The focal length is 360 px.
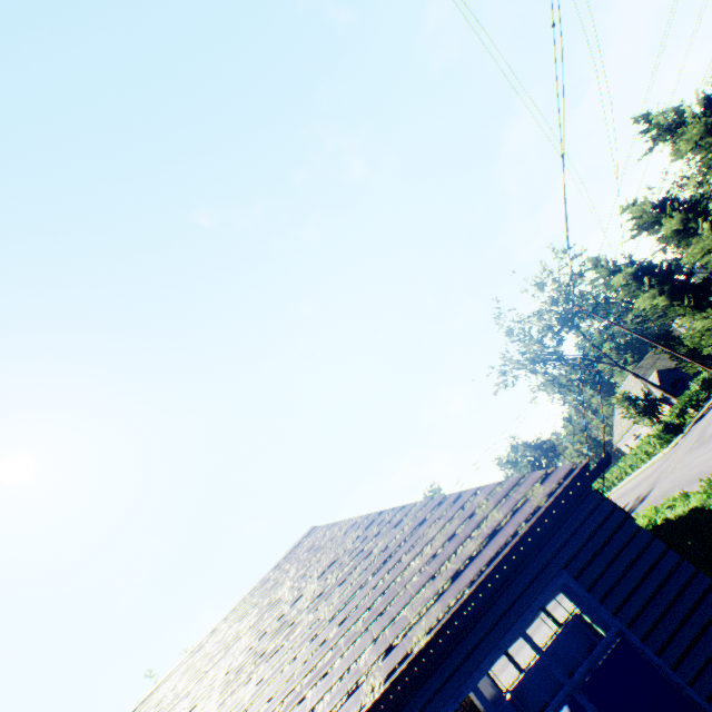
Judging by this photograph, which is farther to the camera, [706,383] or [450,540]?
[706,383]

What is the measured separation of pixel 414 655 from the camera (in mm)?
4758

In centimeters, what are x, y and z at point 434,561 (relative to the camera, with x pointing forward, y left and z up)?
(591, -130, -341)

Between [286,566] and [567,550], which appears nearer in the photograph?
[567,550]

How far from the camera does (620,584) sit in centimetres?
462

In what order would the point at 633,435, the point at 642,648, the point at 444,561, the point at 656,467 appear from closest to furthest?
the point at 642,648, the point at 444,561, the point at 656,467, the point at 633,435

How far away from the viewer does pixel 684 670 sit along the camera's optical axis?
4.09m

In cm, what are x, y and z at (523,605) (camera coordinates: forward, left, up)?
(484, -228, -340)

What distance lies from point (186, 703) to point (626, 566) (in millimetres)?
9946

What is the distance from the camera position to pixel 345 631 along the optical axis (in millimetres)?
6176

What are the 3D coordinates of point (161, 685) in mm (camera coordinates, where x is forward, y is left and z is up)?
(10242, 5585, -9490)

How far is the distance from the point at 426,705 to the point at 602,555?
10.0 ft

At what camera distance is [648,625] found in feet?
14.3

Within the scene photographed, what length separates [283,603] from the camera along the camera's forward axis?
28.6 ft

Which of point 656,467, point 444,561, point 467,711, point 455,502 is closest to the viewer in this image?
point 444,561

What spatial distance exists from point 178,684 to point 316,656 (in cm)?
625

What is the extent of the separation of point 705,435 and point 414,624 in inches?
1129

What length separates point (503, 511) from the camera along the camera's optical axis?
5645 mm

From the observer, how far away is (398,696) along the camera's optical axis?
14.7ft

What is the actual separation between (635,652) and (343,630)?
353 inches

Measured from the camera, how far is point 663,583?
177 inches

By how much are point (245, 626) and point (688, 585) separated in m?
9.48

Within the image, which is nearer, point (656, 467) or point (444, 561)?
point (444, 561)
